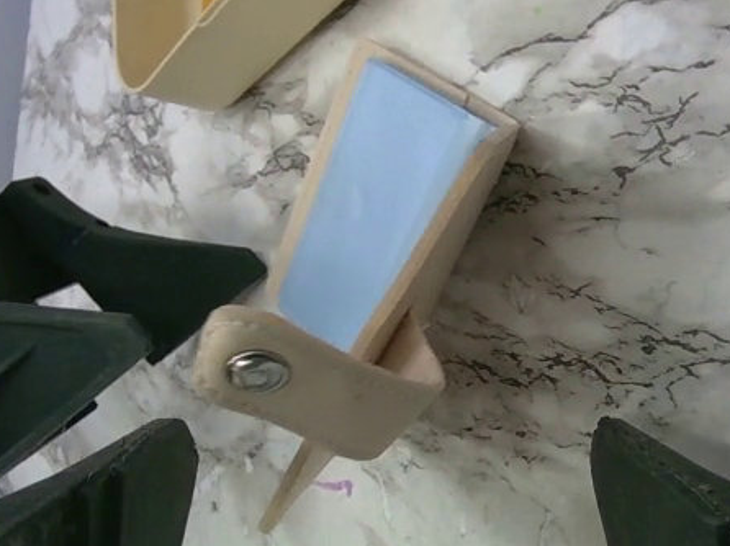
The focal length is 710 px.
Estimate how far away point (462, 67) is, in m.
0.220
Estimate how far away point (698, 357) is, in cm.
16.0
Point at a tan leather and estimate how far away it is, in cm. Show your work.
Pixel: (351, 402)
Edges: (193, 376), (438, 390)
Size in pixels = √((438 − 193)² + (390 − 376)²) = 245 px
Actual size ≈ 4.4 cm
Depth = focal length × actual size / size in pixels = 710 × 4.4 / 245 = 12.8 cm
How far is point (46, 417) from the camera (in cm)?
21.8
